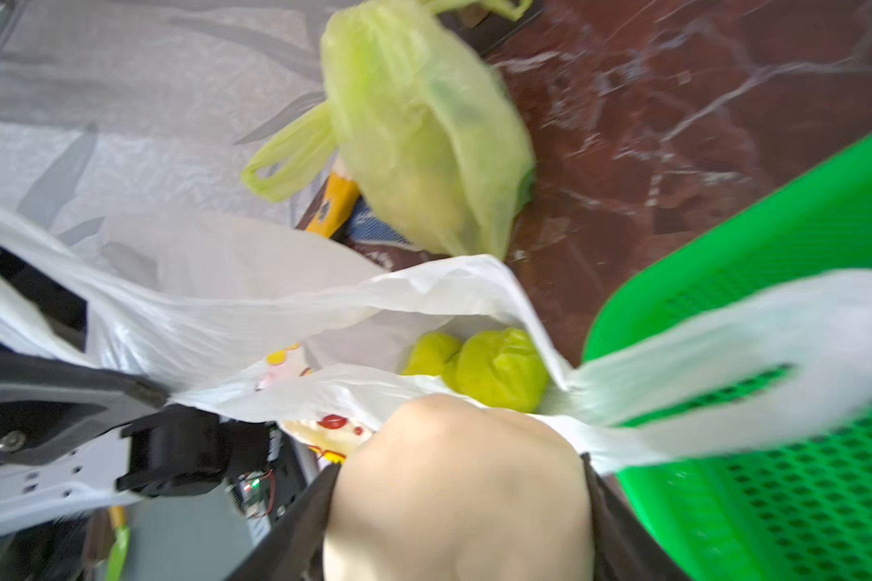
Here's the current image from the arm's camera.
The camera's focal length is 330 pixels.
[INFO] sideways and up-down gripper shift to the yellow-green bag @ 418,115: Left: 3.2 cm / up: 8.9 cm.
[INFO] delta to the green basket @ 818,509 (gripper frame): Right: 21.2 cm / down: 10.3 cm / forward: 5.7 cm.
[INFO] approach-axis distance from the fingertips to the yellow-green bag @ 418,115: 23.3 cm.
